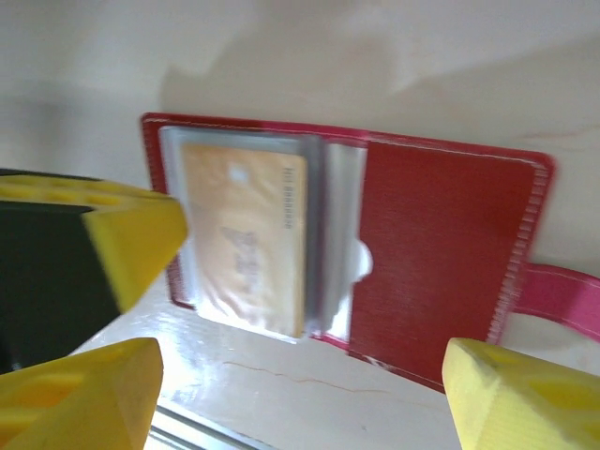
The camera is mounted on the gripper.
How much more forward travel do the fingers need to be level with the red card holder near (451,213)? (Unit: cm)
4.7
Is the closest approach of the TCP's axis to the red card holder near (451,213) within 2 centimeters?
No
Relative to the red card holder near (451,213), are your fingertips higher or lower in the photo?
Lower
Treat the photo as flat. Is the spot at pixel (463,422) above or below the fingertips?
Below
